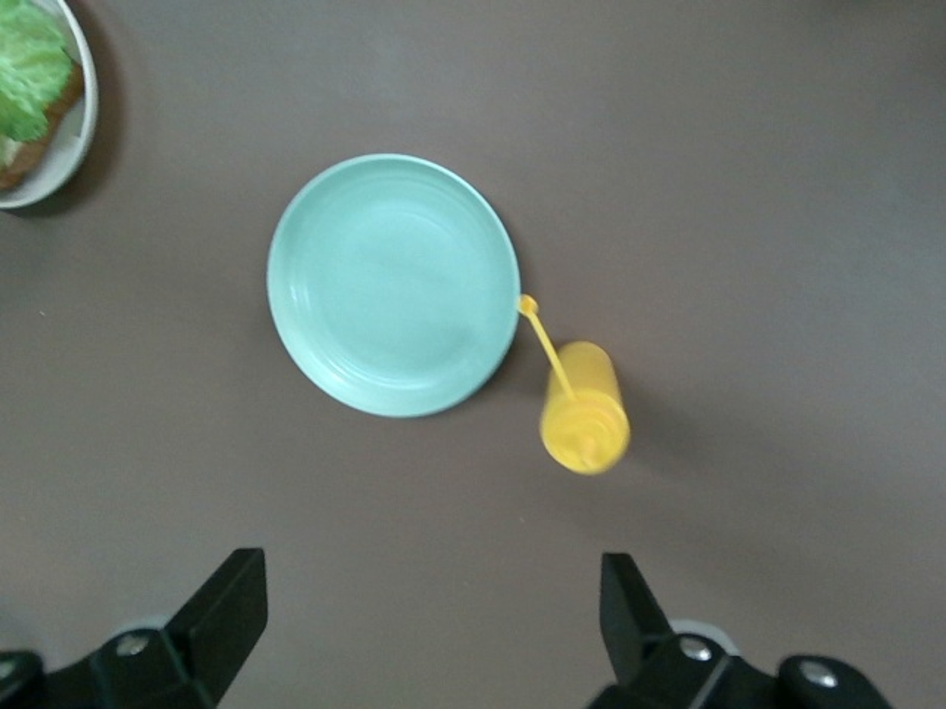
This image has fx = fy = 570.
- Can I get the width of the mint-green plate at [395, 285]?
- 0.199 m.
- What's the straight distance from the yellow mustard bottle at [584, 421] over to the mint-green plate at [395, 285]?
- 0.212 m.
- Which one's further back, the mint-green plate at [395, 285] or the yellow mustard bottle at [584, 421]?
- The mint-green plate.
